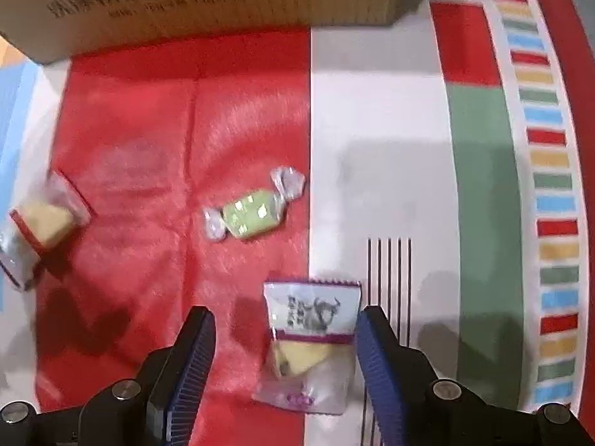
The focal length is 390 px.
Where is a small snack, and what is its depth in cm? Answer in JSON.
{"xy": [256, 212], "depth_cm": 17.6}
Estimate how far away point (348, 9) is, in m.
0.18
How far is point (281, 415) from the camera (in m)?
0.17
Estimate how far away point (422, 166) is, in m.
0.18
